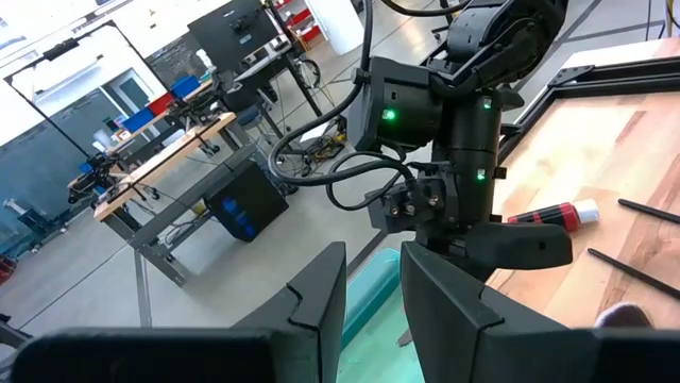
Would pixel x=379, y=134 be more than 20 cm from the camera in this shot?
Yes.
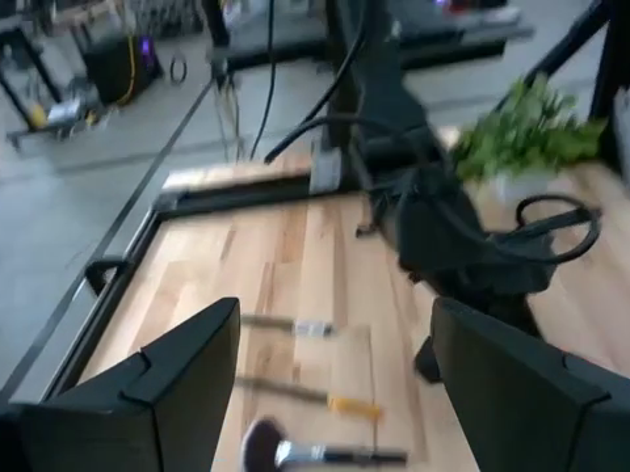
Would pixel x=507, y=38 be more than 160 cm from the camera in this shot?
No.
